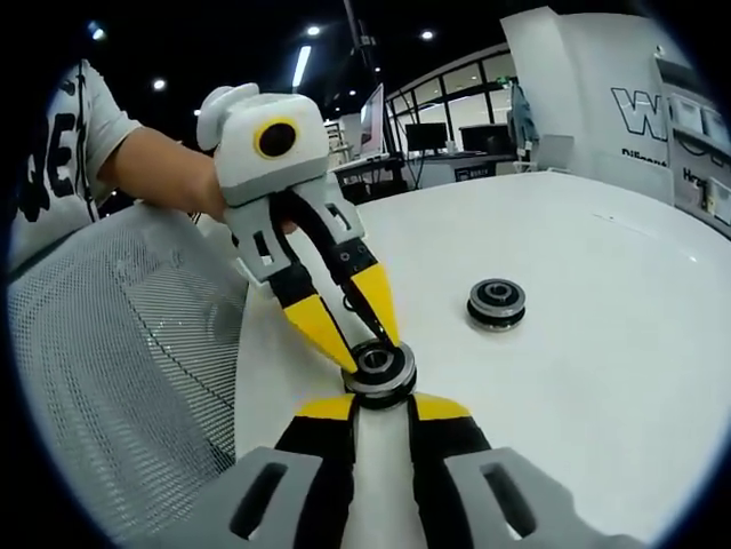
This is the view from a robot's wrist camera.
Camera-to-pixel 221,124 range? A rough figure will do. Approximately 102 mm.
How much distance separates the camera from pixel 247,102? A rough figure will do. Approximately 103 mm.
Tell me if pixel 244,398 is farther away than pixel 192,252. No.
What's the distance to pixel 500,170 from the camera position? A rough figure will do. Approximately 1941 mm.
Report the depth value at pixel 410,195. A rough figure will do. Approximately 604 mm.
